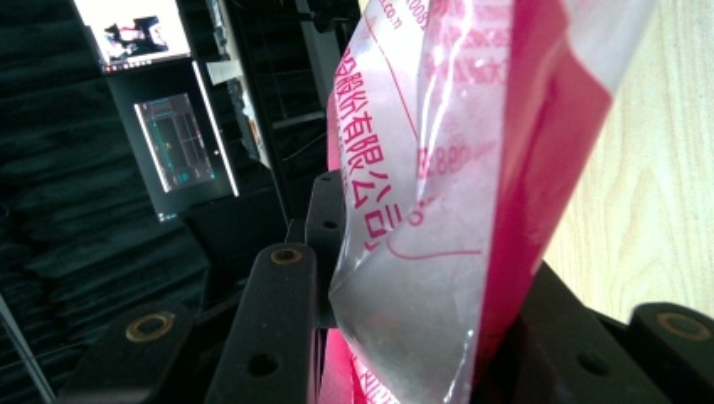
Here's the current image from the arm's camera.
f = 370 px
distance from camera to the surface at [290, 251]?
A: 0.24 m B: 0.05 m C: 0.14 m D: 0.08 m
D
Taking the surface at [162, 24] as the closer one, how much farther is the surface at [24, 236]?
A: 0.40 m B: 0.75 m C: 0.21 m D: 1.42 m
A
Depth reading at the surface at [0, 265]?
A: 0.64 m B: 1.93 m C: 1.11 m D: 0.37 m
B
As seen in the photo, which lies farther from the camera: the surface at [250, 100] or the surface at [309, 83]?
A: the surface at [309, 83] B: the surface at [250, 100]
A
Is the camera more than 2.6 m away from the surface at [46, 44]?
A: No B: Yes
A
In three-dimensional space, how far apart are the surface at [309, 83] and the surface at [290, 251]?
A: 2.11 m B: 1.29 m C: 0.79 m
A
